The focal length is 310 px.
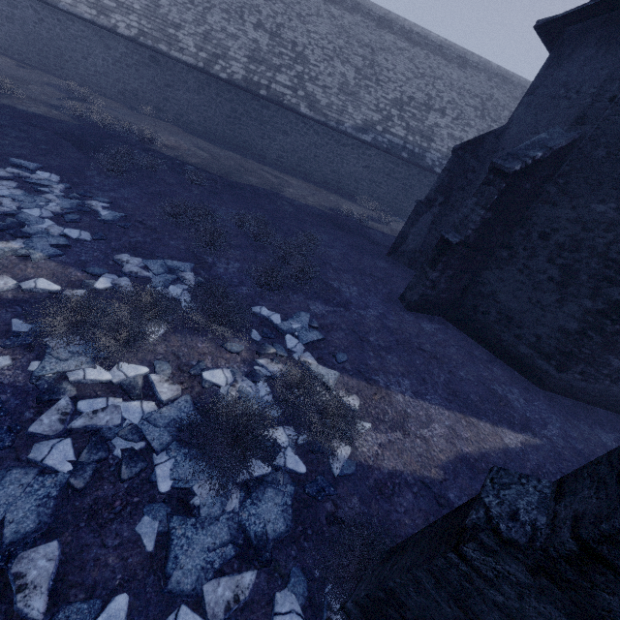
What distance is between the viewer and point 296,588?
306cm

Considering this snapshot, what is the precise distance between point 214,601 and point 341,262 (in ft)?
27.9

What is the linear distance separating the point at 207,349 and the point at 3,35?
71.2 feet

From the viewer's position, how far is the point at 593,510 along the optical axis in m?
1.58

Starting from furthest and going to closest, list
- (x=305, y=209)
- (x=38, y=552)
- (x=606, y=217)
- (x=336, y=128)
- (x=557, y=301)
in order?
(x=336, y=128)
(x=305, y=209)
(x=557, y=301)
(x=606, y=217)
(x=38, y=552)

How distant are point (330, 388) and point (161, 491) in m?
2.65

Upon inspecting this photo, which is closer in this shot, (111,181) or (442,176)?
(111,181)

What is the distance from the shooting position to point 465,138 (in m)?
17.7

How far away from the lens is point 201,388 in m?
4.50

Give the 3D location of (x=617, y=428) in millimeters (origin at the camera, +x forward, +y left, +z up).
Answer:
(7840, -7779, -3001)

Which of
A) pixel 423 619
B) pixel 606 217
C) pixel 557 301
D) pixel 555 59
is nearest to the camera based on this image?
pixel 423 619

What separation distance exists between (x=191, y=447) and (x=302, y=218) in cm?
975

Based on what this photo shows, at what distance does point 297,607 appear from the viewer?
2939mm

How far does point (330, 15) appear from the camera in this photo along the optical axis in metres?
17.6

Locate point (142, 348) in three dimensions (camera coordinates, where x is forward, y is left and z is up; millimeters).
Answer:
(4695, 2531, -580)

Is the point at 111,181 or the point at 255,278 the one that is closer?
the point at 255,278

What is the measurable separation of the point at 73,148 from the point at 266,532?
1173 cm

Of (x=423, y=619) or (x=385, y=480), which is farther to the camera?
(x=385, y=480)

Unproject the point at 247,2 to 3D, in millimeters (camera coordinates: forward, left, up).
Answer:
(16422, 3310, 16294)

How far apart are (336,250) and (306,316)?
453cm

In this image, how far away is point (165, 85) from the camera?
1574 cm

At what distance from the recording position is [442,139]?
17312mm

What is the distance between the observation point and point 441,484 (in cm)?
466
